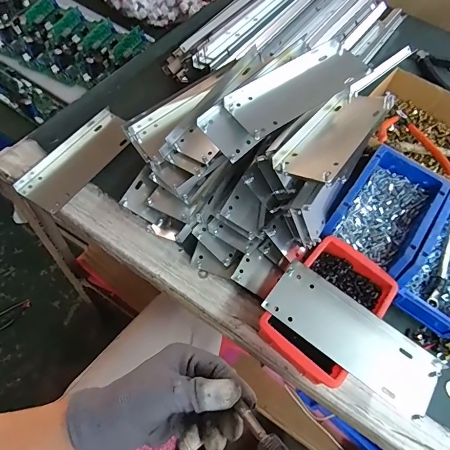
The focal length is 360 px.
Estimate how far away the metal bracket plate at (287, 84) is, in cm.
44.7
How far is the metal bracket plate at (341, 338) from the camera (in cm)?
37.1
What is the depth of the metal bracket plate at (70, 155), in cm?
50.5
